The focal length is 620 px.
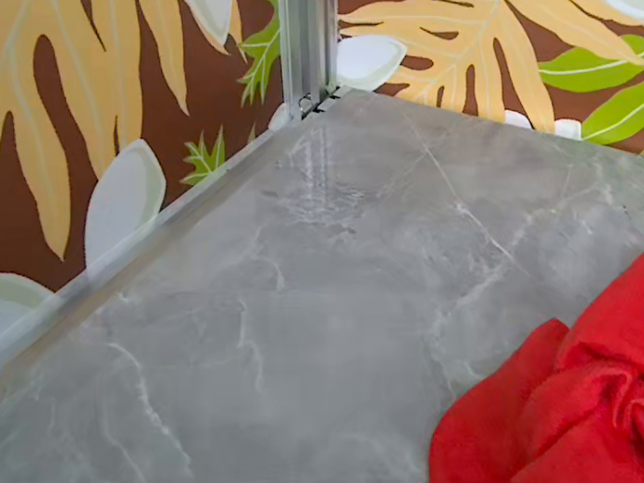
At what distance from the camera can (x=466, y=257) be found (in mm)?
362

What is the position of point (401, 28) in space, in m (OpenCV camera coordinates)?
(0.072, -0.178, 0.540)

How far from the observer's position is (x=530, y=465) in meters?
0.186

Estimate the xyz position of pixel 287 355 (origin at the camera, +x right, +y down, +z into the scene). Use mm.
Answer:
(-12, 50, 315)

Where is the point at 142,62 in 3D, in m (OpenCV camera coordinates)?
(-0.108, -0.109, 0.429)

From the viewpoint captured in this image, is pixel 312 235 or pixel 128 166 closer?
pixel 312 235

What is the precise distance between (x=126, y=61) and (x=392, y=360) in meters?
0.245

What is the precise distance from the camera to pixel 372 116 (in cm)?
50.1

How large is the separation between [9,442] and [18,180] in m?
0.140

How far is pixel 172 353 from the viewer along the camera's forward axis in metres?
0.322

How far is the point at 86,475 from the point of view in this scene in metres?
0.277

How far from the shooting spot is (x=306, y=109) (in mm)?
594

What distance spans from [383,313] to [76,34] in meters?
0.223

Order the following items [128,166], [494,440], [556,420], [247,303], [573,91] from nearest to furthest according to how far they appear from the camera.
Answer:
1. [556,420]
2. [494,440]
3. [247,303]
4. [128,166]
5. [573,91]

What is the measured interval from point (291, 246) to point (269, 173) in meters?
0.079

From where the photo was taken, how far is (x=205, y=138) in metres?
0.507

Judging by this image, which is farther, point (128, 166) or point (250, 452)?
point (128, 166)

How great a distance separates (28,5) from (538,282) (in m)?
0.298

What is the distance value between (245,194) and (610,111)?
302 millimetres

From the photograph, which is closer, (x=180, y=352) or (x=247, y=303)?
(x=180, y=352)

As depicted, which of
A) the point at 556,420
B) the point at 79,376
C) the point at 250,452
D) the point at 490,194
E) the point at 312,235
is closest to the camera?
the point at 556,420

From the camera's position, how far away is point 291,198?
1.364ft

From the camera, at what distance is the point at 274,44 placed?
0.555 meters
